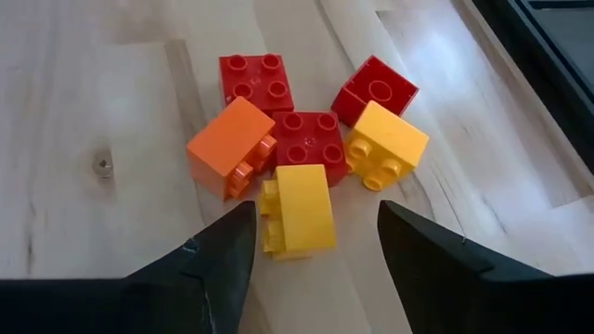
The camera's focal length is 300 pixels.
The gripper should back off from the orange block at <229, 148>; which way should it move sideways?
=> right
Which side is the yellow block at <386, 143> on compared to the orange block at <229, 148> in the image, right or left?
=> right
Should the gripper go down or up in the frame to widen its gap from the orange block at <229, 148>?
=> down
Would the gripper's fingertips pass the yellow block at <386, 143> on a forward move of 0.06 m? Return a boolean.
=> true
